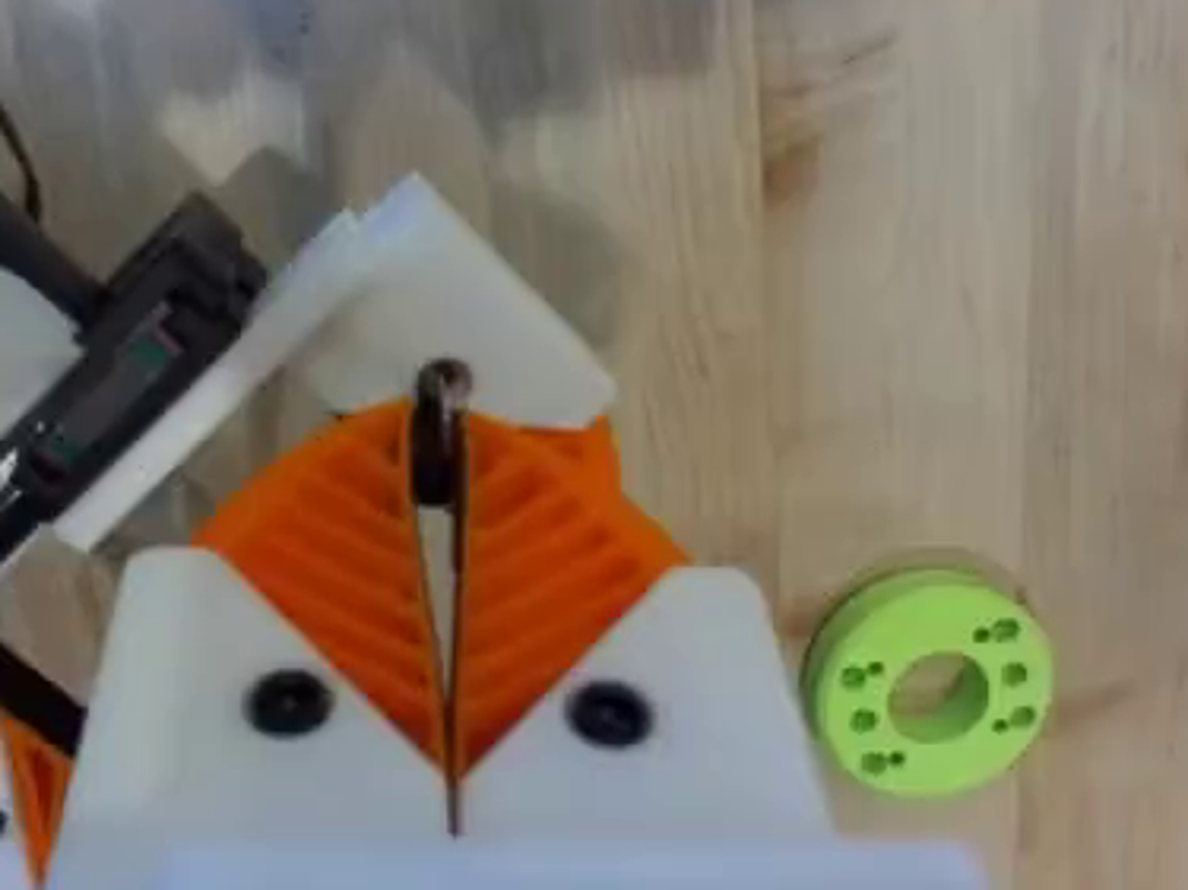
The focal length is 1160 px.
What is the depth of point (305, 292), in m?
0.194
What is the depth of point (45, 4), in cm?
35.2
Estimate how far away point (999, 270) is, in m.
0.395
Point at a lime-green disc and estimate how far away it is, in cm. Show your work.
Location: (920, 616)
Endpoints: (844, 768), (1012, 600)
Span in pixels = √((1012 − 844)² + (768 − 600)²) = 238 px
Physical span ≈ 8.6 cm
Distance from the camera = focal length × physical span / span in pixels = 1160 × 8.6 / 238 = 41.9 cm
